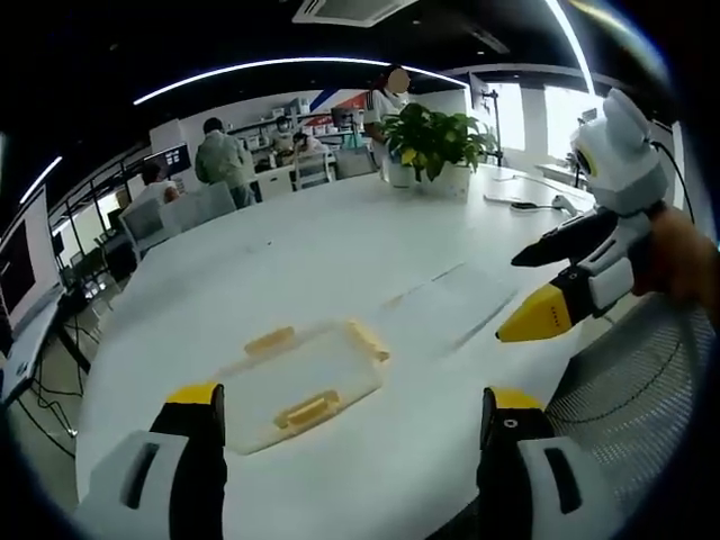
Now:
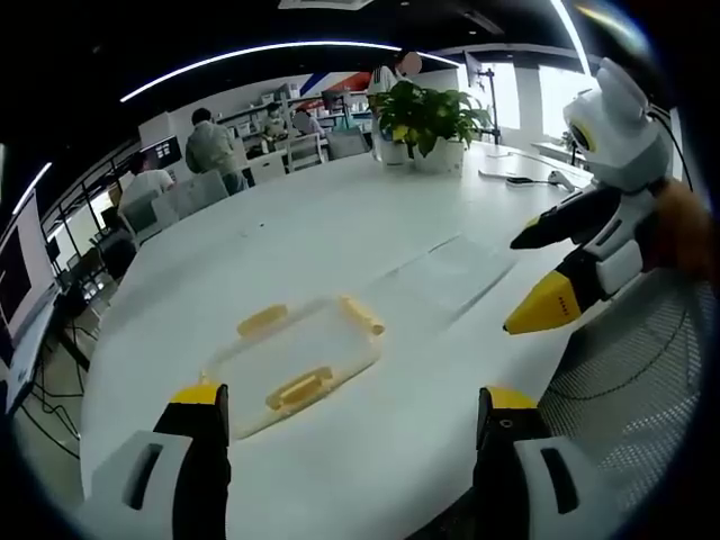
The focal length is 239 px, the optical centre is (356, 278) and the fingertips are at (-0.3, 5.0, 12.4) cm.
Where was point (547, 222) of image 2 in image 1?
[547, 241]
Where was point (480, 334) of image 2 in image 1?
[481, 361]
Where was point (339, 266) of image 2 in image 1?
[345, 290]
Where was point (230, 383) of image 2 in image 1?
[229, 389]
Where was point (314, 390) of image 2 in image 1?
[320, 412]
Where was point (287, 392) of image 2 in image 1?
[294, 413]
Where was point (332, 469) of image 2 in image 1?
[336, 486]
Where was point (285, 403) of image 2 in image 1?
[292, 423]
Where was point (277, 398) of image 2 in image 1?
[284, 418]
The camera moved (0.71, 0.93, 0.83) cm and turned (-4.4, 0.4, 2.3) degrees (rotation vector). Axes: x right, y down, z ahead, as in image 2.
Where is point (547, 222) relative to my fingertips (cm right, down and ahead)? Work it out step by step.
Same point in image 1: (547, 241)
Lens distortion: too large to triangulate
Estimated depth ≈ 16.7 cm
Right of the camera ≈ 18.0 cm
Down from the camera ≈ -5.3 cm
Offset = (right, down, depth) - fingertips = (18.0, -5.3, 16.7) - (-0.3, 5.0, 12.4) = (18.3, -10.3, 4.3) cm
Would closing now pinch that exact spot? no
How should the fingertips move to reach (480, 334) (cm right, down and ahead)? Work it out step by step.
Same point in image 1: (481, 361)
Lens distortion: too large to triangulate
Estimated depth ≈ 21.3 cm
Right of the camera ≈ 12.6 cm
Down from the camera ≈ 5.7 cm
Offset = (right, down, depth) - fingertips = (12.6, 5.7, 21.3) - (-0.3, 5.0, 12.4) = (12.9, 0.7, 8.9) cm
Would closing now pinch that exact spot? no
